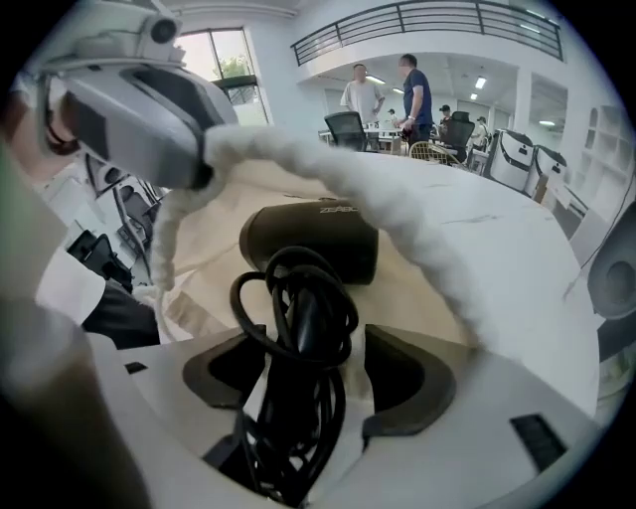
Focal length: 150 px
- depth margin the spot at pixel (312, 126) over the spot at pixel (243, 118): 1.21 metres
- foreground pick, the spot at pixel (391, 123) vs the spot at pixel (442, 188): the spot at pixel (442, 188)
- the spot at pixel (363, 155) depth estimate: 0.45 metres
